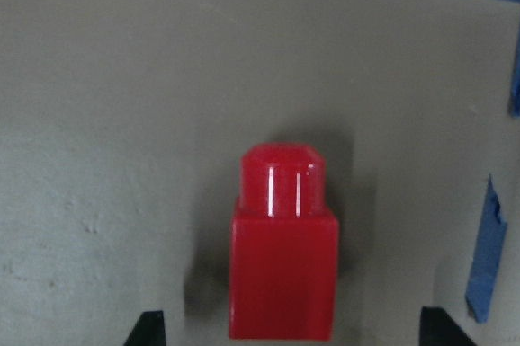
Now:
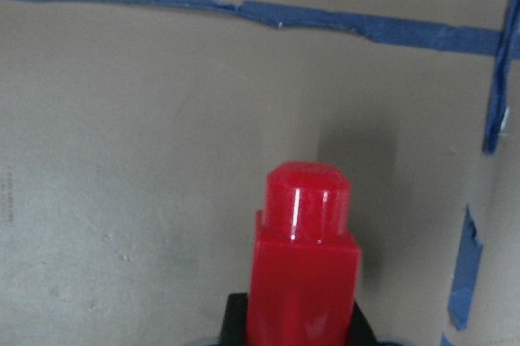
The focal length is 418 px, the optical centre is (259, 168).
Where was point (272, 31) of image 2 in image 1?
out of view
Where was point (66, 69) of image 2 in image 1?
[27, 5]
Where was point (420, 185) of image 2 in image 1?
[435, 151]
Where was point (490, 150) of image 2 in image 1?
[517, 111]
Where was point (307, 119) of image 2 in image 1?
[305, 69]
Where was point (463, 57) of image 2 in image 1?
[487, 2]
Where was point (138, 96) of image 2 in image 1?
[110, 39]
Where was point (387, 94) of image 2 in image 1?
[398, 43]
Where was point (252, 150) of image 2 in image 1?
[240, 105]
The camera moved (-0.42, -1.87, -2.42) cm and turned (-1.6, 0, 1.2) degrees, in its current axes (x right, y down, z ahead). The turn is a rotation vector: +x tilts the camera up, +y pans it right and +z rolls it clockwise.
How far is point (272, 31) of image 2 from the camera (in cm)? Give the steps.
In image 1: out of view, so can't triangulate
Depth ≈ 16.3 cm
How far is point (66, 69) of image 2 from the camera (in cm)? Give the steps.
In image 1: (27, 5)
Lens distortion: small
With the camera's turn undone = (27, 5) rotated by (1.6, 0, -1.2) degrees = (21, -4)
Shift in y = -4 − 69 = -73 px
Pixels from centre = -4 − 168 = -172 px
Depth = (focal length × move down − pixels from centre × move ahead) ÷ shift = (418 × (-1.87) − (-172) × (-2.42)) ÷ (-73) = (-781.66 − 416.24) ÷ (-73) = -1197.9 ÷ (-73) = 16.4 cm
